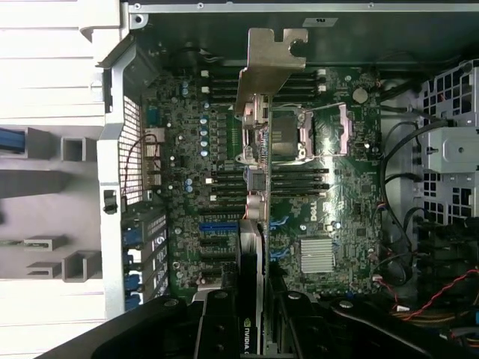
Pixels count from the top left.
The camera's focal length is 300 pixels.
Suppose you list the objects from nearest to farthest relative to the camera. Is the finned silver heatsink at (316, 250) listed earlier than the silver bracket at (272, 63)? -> No
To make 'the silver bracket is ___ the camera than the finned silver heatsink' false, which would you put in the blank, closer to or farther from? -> Farther from
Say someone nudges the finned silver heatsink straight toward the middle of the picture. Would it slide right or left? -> Left
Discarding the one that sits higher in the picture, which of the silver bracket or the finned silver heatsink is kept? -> The finned silver heatsink
